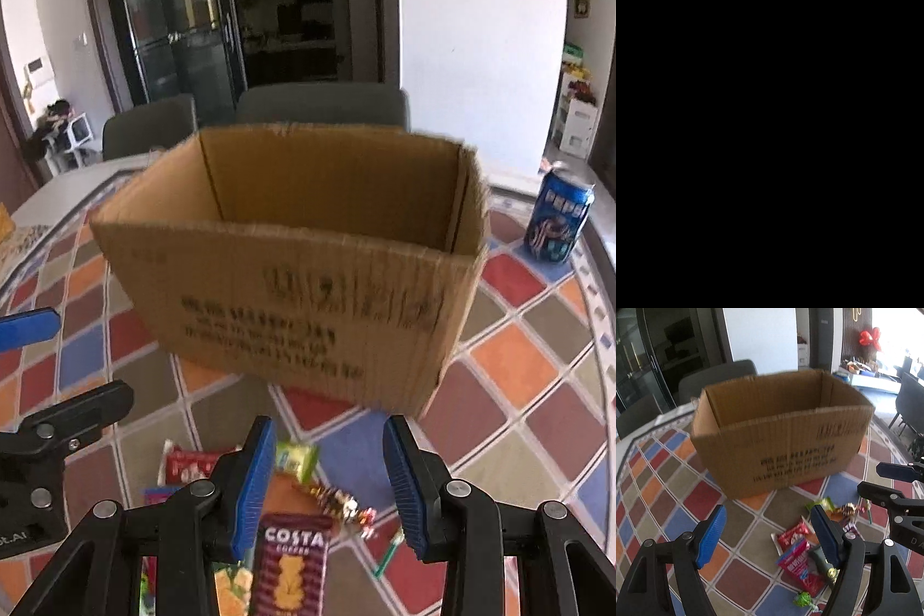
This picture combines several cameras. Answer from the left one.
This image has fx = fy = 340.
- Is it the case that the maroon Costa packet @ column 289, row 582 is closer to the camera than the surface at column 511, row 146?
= Yes
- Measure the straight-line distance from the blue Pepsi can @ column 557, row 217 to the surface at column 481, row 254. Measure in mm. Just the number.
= 252
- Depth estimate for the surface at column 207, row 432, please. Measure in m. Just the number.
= 0.236
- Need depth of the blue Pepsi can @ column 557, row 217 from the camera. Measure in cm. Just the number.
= 26.8
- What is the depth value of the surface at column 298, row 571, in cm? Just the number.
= 15.7
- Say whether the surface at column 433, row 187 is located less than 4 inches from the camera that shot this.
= No
